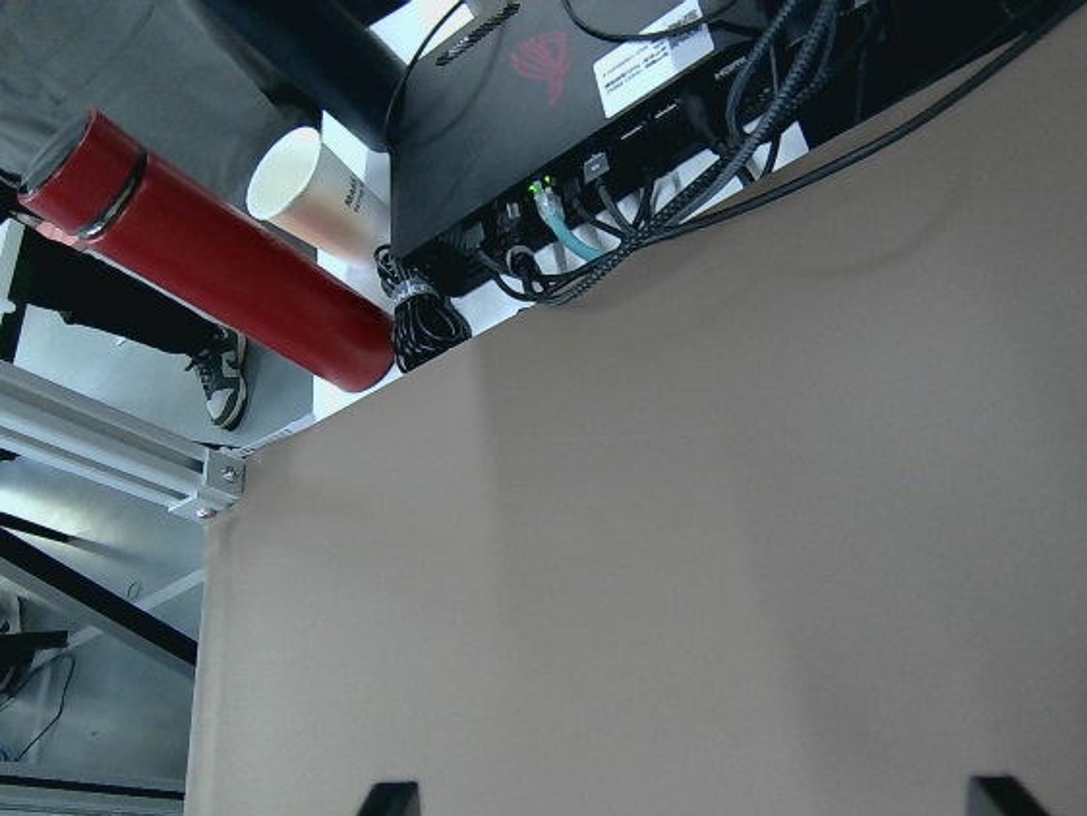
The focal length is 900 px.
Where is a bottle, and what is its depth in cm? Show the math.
Pixel: (215, 260)
Edges: (188, 300), (244, 214)
Span in the image = sqrt((244 - 188)^2 + (300 - 214)^2) = 103 px
Real span ≈ 5.9 cm
Distance from the camera = focal length * real span / span in the image = 900 * 5.9 / 103 = 51.6 cm
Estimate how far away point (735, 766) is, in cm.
31.3
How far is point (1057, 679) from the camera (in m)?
0.269
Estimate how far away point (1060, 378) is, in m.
0.300
